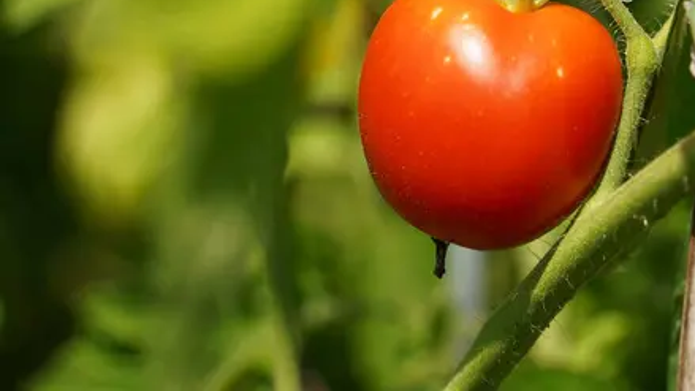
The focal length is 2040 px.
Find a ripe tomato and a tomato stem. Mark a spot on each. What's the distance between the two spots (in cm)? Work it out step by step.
Ripe tomato: at (485, 114), depth: about 44.7 cm
Tomato stem: at (632, 54), depth: about 46.7 cm
Gap in the image plane: about 3.6 cm
Depth gap = 46.7 - 44.7 = 2.0 cm
Total distance = sqrt(gap in the image plane^2 + depth gap^2) = sqrt(3.6^2 + 2.0^2) = 4.1 cm
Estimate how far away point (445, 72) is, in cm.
45.0
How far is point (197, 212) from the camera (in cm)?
25.6
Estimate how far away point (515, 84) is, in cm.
44.7
